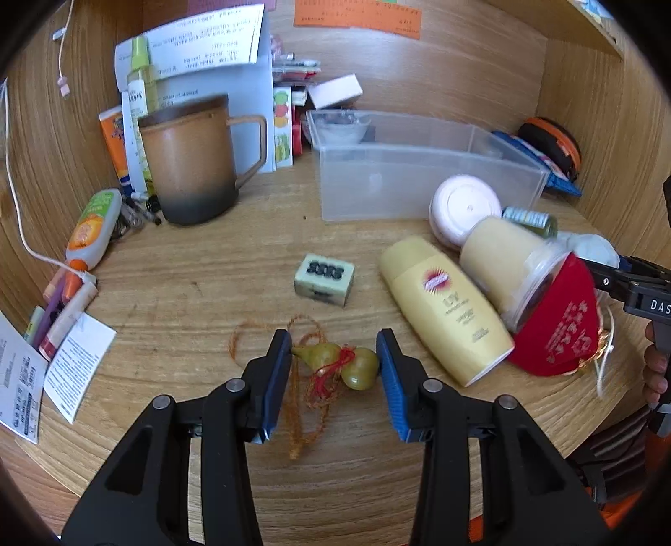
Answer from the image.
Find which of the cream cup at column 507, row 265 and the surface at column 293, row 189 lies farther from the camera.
The surface at column 293, row 189.

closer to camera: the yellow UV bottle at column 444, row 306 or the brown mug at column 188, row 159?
The yellow UV bottle.

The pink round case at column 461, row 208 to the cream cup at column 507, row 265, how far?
68 mm.

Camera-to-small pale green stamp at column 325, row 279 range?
157 mm.

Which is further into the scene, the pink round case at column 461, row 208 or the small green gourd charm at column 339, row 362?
The pink round case.

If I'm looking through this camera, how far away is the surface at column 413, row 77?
340 mm.

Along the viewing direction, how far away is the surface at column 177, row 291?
164 mm.

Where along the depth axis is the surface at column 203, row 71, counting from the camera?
204 mm.

